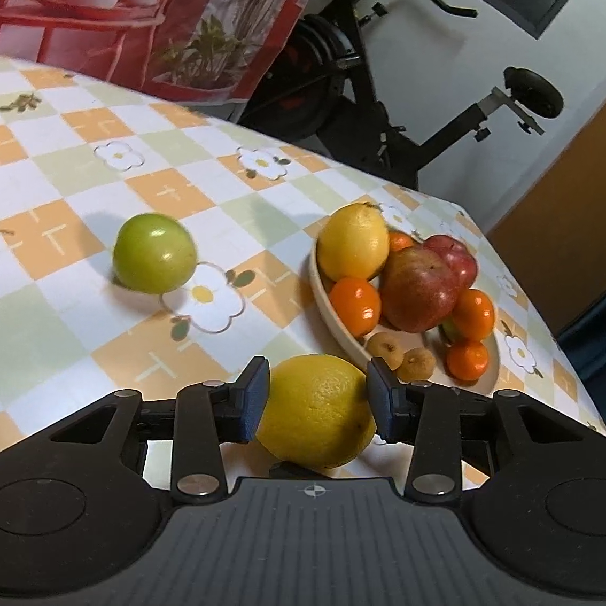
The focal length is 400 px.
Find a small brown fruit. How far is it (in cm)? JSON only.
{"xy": [381, 339], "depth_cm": 26.1}
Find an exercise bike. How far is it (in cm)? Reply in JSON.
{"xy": [298, 100], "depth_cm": 128.9}
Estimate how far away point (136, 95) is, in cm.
37.1
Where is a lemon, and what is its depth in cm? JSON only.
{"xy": [316, 421], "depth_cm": 14.5}
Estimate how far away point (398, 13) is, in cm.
127.2
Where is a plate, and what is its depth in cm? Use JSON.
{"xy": [343, 341], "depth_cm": 25.2}
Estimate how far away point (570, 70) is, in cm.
106.0
